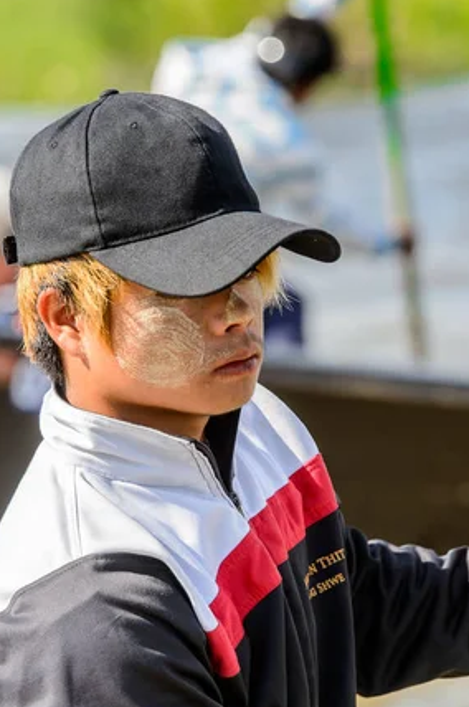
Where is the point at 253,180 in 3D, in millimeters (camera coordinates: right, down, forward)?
(54, -488, 10329)

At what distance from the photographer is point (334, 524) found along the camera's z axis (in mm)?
3327

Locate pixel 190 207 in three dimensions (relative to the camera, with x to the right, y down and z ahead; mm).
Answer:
(-34, -114, 2850)

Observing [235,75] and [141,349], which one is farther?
[235,75]

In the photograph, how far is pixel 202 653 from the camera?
273cm

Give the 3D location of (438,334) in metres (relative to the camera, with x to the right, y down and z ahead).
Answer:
(1.13, -0.11, 20.20)

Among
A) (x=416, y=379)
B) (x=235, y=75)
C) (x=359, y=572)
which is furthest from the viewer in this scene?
(x=235, y=75)

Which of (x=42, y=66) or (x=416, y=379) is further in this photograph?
(x=42, y=66)

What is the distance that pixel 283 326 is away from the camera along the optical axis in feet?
32.9

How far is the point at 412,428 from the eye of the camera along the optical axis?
28.7 ft

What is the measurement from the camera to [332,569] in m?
3.28

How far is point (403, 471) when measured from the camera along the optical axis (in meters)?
8.83

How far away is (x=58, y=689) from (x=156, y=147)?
0.47 m

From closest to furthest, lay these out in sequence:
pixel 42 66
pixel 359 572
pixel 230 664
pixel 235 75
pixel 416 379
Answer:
pixel 230 664, pixel 359 572, pixel 416 379, pixel 235 75, pixel 42 66

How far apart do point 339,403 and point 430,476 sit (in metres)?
0.35

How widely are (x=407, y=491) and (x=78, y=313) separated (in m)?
5.94

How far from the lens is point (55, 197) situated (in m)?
2.86

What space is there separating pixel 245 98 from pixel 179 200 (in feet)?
24.8

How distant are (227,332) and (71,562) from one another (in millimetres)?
272

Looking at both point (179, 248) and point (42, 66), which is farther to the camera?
point (42, 66)

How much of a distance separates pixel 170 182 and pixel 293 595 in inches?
16.0

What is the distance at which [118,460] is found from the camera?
113 inches

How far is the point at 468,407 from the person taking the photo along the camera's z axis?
27.8 ft
